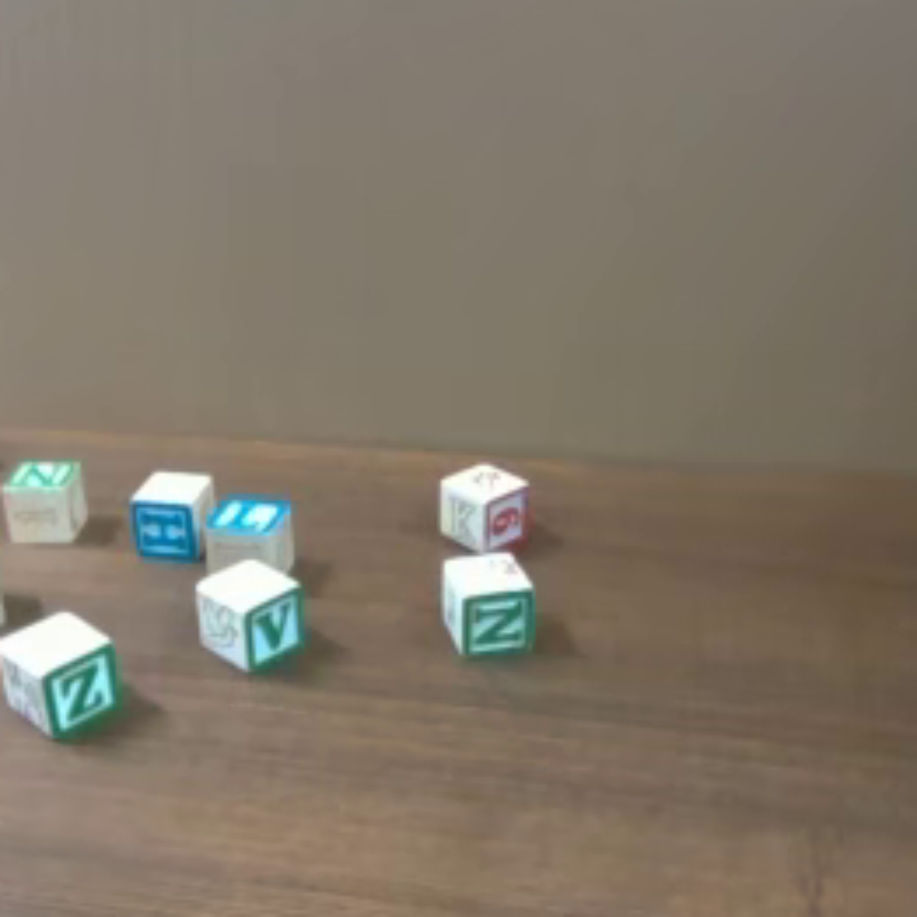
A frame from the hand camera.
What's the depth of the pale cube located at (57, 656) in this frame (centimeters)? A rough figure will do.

41

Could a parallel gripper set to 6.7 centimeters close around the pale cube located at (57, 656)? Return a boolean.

True

